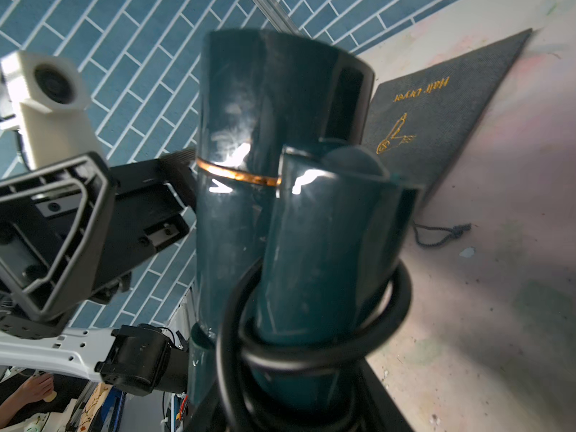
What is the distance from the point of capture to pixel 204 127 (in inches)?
3.07

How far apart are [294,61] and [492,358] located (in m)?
0.219

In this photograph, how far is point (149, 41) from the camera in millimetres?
581

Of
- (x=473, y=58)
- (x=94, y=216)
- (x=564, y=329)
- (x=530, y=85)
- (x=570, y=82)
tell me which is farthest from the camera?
(x=473, y=58)

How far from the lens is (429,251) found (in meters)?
0.238

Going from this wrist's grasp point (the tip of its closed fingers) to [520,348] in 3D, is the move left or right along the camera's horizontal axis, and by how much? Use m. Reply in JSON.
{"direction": "right", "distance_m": 0.155}

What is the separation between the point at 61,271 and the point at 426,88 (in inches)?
17.63

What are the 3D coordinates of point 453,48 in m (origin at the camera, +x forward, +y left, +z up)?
(0.366, -0.246, 0.231)

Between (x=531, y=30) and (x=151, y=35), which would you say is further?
(x=151, y=35)

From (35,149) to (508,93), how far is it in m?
0.412

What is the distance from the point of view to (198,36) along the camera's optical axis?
626 mm

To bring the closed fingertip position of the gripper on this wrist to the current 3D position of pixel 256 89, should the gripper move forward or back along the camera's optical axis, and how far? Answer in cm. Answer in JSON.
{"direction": "back", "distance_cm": 2.6}

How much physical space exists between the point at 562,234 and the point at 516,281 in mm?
44

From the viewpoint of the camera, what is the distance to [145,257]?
0.150 metres

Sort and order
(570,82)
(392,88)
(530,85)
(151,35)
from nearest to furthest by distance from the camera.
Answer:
(570,82), (530,85), (392,88), (151,35)

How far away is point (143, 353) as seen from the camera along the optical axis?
0.379m

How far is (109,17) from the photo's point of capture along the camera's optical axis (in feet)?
1.768

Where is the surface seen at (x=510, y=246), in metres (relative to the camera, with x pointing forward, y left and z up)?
(0.192, -0.178, -0.023)

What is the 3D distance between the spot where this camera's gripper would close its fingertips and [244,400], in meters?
0.034

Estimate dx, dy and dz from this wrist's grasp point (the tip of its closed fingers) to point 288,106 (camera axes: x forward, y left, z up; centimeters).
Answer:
(-2.6, 0.1, 8.1)

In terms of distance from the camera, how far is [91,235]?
0.107 m

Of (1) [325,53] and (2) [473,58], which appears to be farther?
(2) [473,58]

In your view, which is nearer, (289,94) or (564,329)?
(289,94)

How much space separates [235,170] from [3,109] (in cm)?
17.3

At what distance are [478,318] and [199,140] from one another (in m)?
0.226

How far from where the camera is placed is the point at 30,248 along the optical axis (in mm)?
114

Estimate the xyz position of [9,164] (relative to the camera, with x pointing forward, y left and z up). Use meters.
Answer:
(0.506, 0.572, 0.098)
